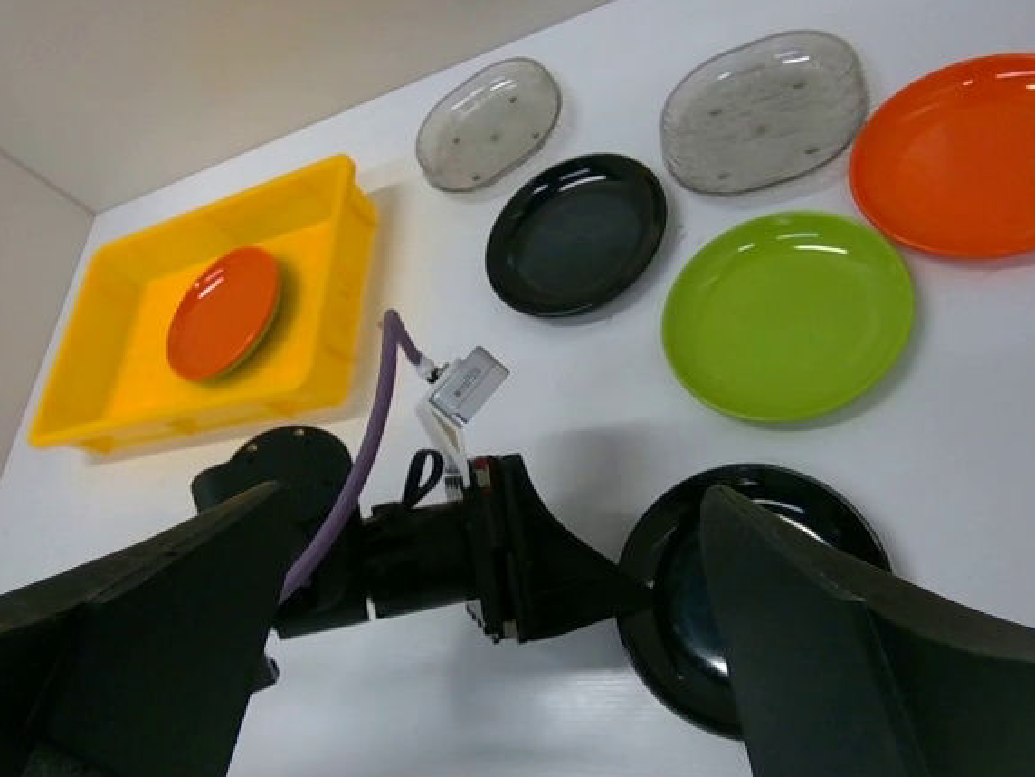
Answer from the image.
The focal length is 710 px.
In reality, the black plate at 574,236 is 148mm wide.
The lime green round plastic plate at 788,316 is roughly 151mm across.
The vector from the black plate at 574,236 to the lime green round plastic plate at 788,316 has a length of 183mm.
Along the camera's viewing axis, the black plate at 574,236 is 562mm out.
